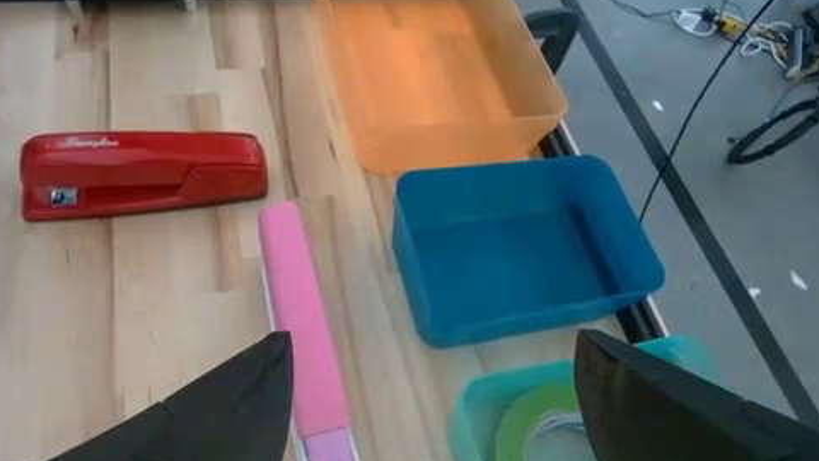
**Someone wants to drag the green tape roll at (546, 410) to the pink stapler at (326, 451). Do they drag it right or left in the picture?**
left

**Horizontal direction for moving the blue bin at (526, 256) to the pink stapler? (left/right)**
left

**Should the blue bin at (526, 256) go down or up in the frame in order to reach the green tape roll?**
down

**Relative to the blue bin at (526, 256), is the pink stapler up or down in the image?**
down

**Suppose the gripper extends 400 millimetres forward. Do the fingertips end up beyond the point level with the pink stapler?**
yep

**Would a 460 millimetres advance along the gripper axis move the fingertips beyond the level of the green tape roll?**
yep

